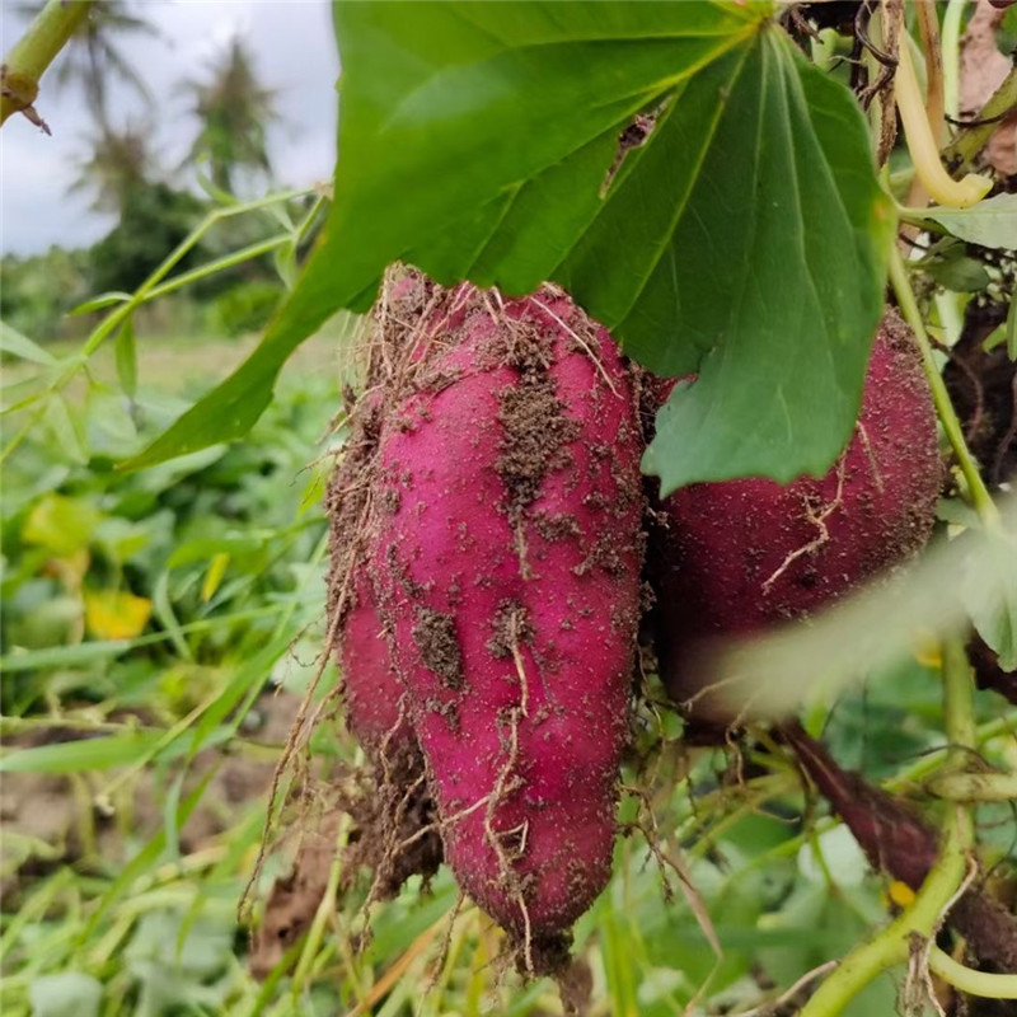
End to end, the purple sweet potato at (515, 598) spans about 15.0 cm.
Taking depth into account, the purple sweet potato at (515, 598) and the leaf stem at (941, 390) are 11.6 cm apart.
A grasp on the purple sweet potato at (515, 598) requires a jaw opening of about 5.7 cm.
Looking through the camera, the purple sweet potato at (515, 598) is about 35.2 cm away.
The distance between the lens and the cut vine stalk at (929, 144) is 36.7 cm.
